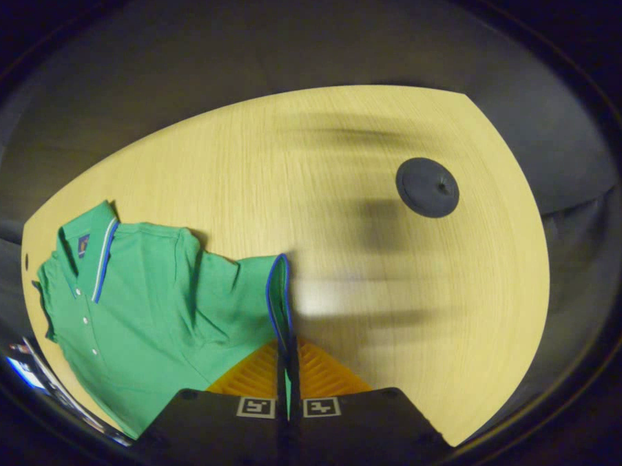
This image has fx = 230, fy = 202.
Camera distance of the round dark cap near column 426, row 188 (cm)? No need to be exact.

15 cm.

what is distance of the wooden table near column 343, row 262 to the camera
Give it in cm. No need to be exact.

15 cm.

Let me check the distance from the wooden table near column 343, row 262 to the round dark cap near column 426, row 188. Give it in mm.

94 mm.

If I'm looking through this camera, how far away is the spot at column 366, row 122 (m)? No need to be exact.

0.17 m.

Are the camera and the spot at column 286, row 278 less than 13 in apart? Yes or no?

Yes.

